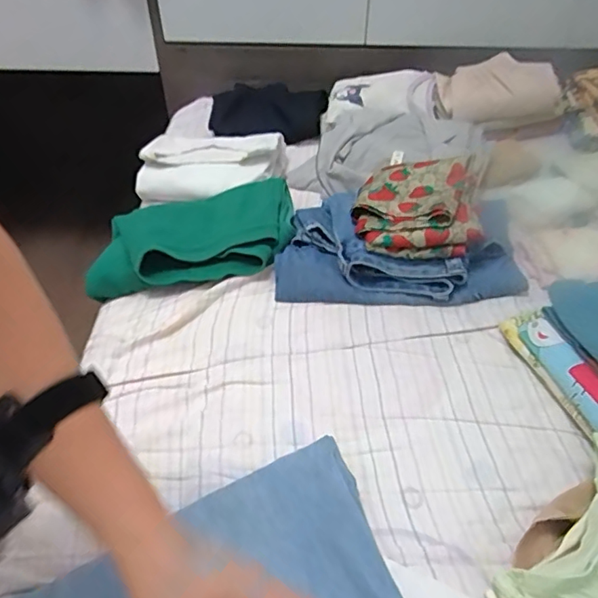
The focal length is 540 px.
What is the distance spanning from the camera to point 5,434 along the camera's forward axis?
30.5 centimetres

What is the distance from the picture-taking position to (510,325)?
2.168ft

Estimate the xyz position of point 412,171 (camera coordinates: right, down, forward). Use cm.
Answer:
(16.5, -18.5, 78.3)

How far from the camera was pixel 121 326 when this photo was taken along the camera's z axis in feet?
2.352

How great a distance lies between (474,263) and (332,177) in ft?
0.924

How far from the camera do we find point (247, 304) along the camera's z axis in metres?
0.739

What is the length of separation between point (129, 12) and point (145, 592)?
107.9cm

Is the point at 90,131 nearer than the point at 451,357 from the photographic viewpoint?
No

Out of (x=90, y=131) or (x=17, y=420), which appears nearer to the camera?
(x=17, y=420)

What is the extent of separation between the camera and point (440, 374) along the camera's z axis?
63.6cm

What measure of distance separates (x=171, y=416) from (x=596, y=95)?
0.940 m

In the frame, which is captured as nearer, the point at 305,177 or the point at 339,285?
the point at 339,285

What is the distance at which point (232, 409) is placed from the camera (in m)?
0.612

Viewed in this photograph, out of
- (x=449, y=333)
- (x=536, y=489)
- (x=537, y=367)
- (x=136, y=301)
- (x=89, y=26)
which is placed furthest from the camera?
(x=89, y=26)

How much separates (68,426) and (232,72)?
97.0 cm

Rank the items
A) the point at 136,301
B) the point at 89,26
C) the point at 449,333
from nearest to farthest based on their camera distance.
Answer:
1. the point at 449,333
2. the point at 136,301
3. the point at 89,26

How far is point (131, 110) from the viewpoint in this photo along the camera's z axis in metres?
1.151

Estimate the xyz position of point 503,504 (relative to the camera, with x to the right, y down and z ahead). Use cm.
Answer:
(19.7, 19.9, 51.8)

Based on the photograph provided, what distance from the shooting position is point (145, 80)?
1.128m

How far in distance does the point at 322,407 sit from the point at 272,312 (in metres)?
0.169

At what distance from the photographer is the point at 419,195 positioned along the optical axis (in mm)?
760

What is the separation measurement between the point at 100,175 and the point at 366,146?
63.2 centimetres

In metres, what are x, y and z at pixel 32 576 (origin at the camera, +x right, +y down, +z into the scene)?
(-0.241, 0.251, 0.496)
